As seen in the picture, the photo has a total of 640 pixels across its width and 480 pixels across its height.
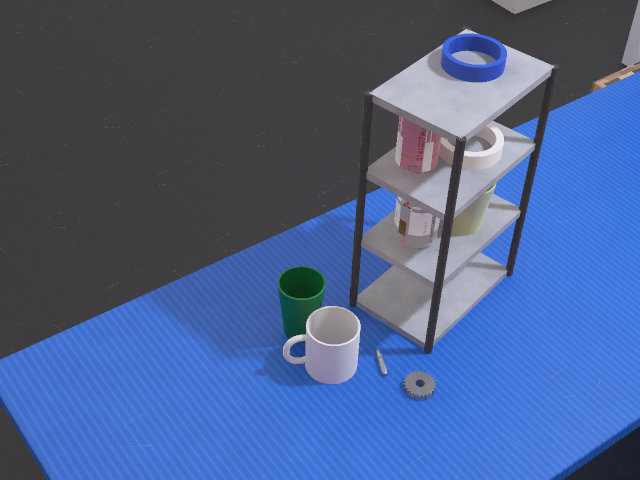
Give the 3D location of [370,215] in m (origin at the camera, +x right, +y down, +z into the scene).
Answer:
(0.092, -0.045, 1.792)

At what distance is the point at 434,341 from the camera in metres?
1.556

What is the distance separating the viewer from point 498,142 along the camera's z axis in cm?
145.5

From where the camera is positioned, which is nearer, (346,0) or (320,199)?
(320,199)

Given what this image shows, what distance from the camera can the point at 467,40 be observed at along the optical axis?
1.422 metres

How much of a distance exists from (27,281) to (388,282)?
51.93 inches

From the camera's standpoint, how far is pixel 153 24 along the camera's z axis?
3617 mm

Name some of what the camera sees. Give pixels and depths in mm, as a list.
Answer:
- cup (301, 288): 1554 mm
- gear (421, 380): 1496 mm

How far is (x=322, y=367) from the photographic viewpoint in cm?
147.6

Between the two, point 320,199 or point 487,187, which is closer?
point 487,187

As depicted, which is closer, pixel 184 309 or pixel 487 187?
pixel 487 187

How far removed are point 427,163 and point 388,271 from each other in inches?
11.83

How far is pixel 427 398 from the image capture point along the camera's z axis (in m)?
1.478

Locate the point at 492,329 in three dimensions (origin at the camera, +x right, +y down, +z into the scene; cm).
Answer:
(27.9, 14.5, 159.2)

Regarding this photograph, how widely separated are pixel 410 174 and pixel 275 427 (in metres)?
0.418

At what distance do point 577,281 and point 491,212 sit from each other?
22.4cm

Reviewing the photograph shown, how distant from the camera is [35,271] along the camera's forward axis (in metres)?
2.646

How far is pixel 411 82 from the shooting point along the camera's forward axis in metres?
1.367
